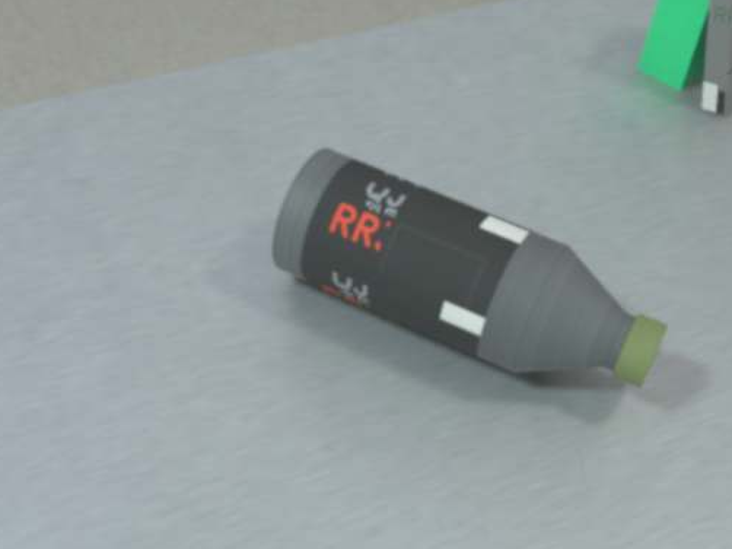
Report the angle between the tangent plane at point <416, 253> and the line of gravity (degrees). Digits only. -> 50
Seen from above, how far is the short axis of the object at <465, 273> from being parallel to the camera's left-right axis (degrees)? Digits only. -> 67
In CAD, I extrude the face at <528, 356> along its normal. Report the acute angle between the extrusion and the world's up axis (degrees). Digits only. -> 87
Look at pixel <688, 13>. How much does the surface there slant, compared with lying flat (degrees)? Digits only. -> 90
